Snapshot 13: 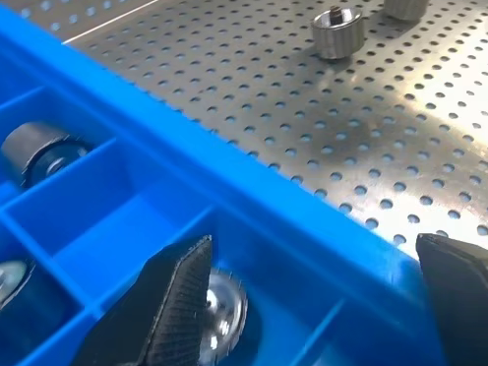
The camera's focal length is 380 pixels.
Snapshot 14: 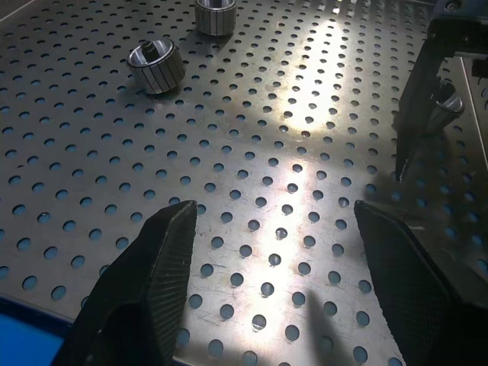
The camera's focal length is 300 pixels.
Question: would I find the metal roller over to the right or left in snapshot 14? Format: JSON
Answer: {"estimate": "left"}

